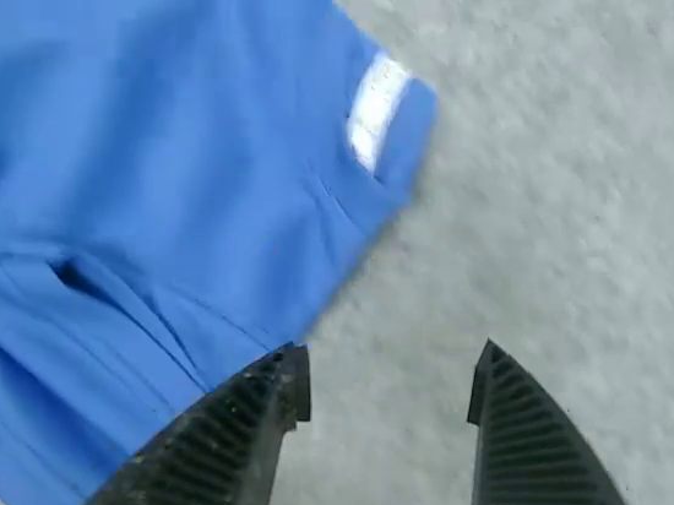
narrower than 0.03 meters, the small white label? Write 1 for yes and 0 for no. 1
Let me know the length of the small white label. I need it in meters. 0.05 meters.
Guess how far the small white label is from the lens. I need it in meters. 0.24 meters.
